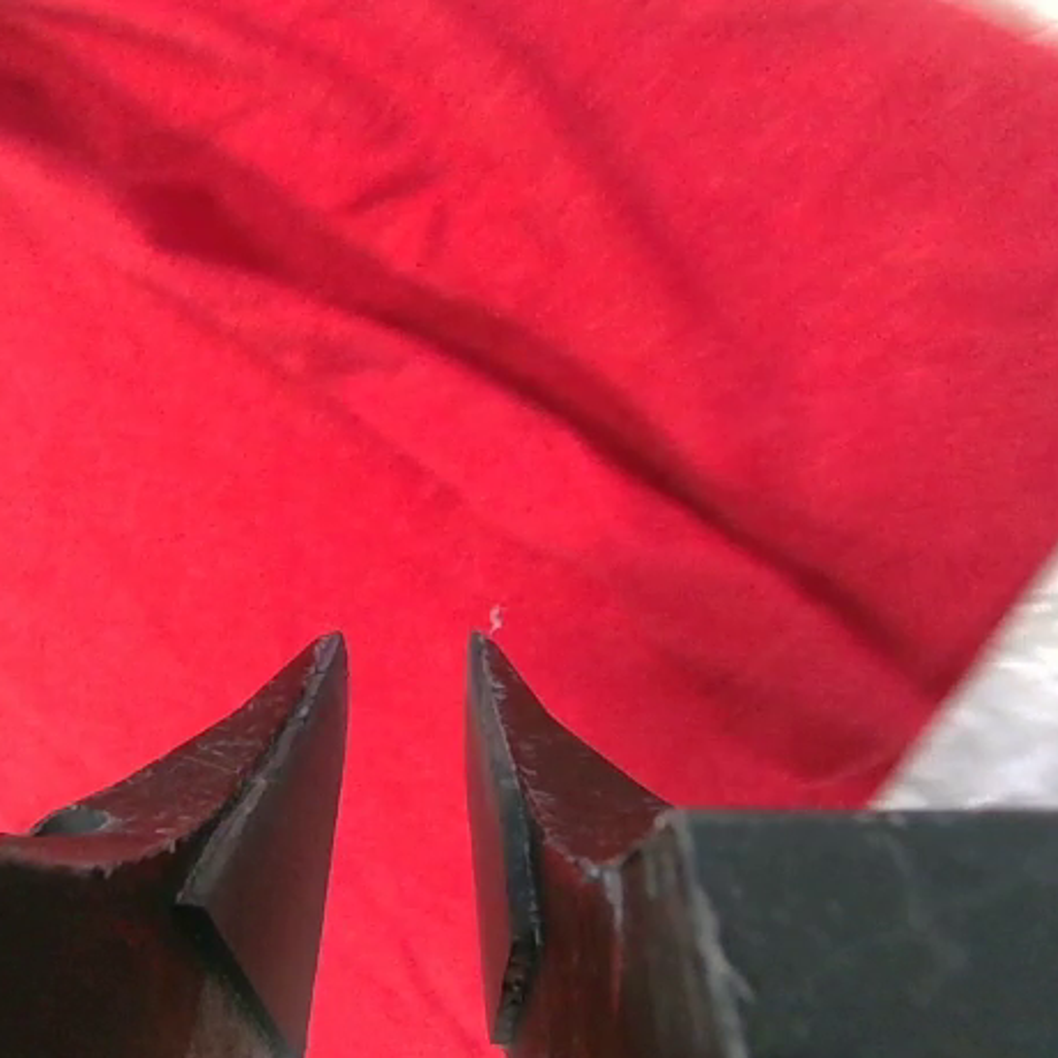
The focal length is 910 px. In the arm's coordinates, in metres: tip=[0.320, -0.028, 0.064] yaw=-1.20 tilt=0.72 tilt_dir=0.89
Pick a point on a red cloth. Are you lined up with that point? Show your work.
Red cloth: at (143, 343)
Where the gripper would land if lowered vertically: (504, 577)
Gap right in the image: about -0.090 m
Gap up in the image: about 0.047 m
Image right, in the arm's axes = (cos(yaw), sin(yaw)) = (cos(-1.20), sin(-1.20)) = (0.362, -0.932)
Image up, in the arm's axes = (-sin(yaw), cos(yaw)) = (0.932, 0.362)
Move = gap right * image right + gap up * image up = -0.090 * (0.362, -0.932) + 0.047 * (0.932, 0.362) = (0.011, 0.101) m
New position = tip + move = (0.320, -0.028) + (0.011, 0.101) = (0.331, 0.073) m
Length of the move = sqrt(0.011^2 + 0.101^2) = 0.102 m
Lined up (within 0.02 m)? 0.102 >= 0.02, so no
